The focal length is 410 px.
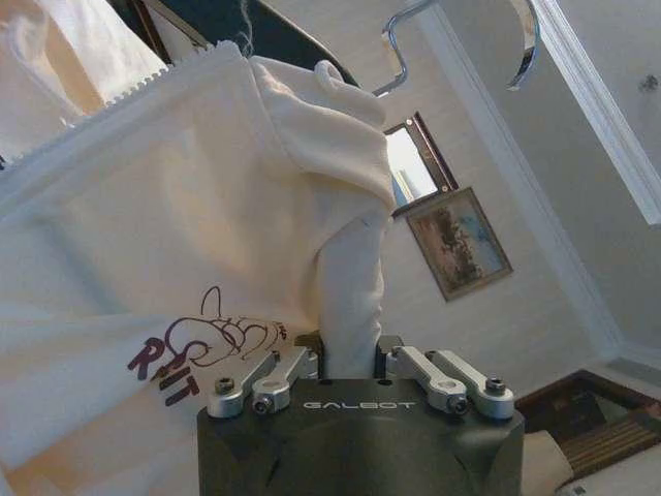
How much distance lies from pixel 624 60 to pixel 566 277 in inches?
69.80

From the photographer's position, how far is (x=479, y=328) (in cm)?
341.1

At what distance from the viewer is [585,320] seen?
10.969 ft

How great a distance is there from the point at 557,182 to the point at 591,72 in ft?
3.023

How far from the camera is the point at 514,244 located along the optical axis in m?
3.426

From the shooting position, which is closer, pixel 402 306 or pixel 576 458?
pixel 576 458

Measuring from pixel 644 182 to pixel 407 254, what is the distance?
66.50 inches

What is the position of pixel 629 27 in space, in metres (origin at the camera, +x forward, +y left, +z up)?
(2.088, -1.579, 1.163)

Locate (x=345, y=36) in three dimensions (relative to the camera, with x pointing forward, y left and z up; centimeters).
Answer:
(364.1, -18.1, 194.0)

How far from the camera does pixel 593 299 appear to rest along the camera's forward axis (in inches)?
131.78

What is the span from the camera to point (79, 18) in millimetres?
530

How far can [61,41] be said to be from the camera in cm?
36.6

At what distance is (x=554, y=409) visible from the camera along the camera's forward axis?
10.349 ft

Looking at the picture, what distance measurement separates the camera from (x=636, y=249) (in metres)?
2.648

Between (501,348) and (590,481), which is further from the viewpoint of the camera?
(501,348)

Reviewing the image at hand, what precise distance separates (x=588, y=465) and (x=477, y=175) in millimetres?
2242

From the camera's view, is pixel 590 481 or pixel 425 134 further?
pixel 425 134
